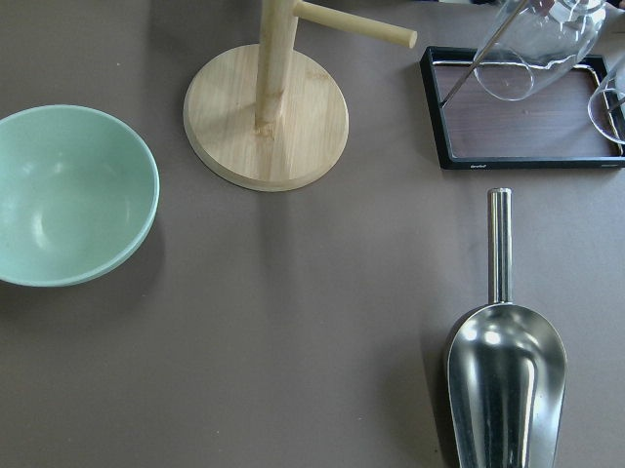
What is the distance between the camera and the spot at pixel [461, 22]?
49.9 cm
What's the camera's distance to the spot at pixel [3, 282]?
33.3 cm
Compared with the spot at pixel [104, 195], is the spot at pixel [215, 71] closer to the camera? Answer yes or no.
no
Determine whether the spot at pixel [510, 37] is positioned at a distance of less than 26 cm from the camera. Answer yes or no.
no
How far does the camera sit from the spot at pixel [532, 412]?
34.0 cm
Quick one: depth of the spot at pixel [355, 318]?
36.9 cm
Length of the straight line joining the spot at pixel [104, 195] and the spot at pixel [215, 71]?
15.0 cm
